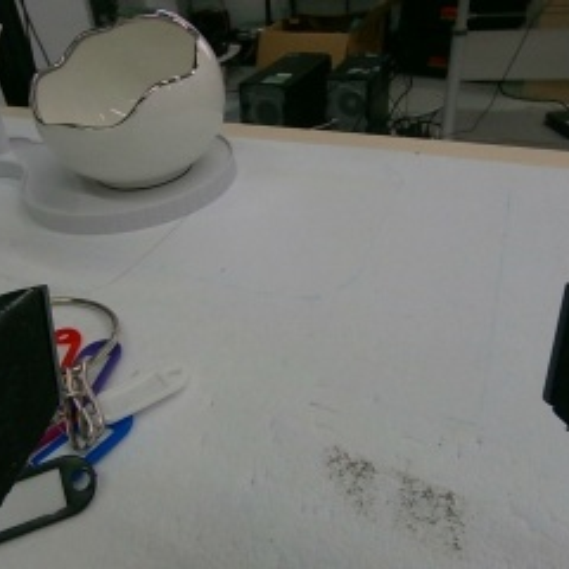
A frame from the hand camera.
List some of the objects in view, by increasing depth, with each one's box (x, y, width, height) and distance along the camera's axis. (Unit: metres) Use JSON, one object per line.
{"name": "key ring with tags", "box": [50, 296, 71, 154], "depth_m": 0.210}
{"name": "white ceramic bowl", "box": [31, 12, 194, 178], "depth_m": 0.409}
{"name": "black speaker", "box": [239, 52, 91, 76], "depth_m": 1.621}
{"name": "black speaker", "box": [327, 55, 62, 78], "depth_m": 1.720}
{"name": "cardboard box", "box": [256, 0, 140, 69], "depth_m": 2.294}

